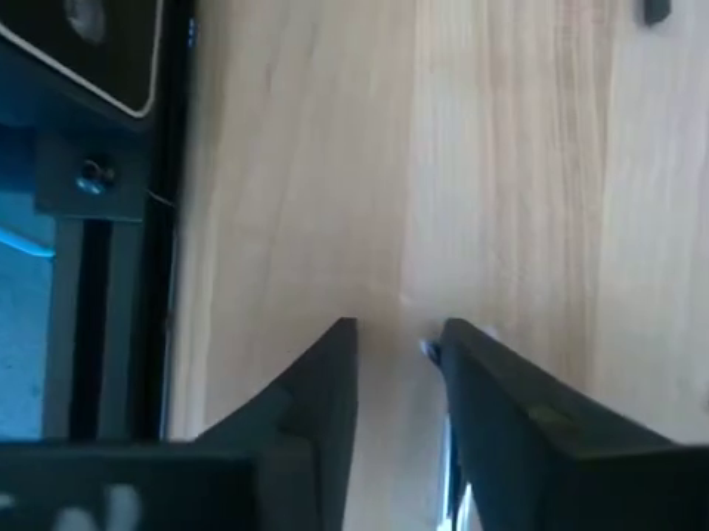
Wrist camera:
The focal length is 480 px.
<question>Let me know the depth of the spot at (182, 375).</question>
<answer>Around 10.7 cm.</answer>
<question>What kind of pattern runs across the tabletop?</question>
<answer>It has a light wood grain with streaks running mostly up and down the picture.</answer>
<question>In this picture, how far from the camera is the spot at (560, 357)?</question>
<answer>Around 10.8 cm.</answer>
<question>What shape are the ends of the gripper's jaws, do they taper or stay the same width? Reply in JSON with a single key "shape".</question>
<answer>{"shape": "tapered"}</answer>
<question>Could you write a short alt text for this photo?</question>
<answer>A robot gripper's two dark jaws reach over a pale tabletop, with dark equipment along the left side.</answer>
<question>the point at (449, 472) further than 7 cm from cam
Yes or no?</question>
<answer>Yes.</answer>
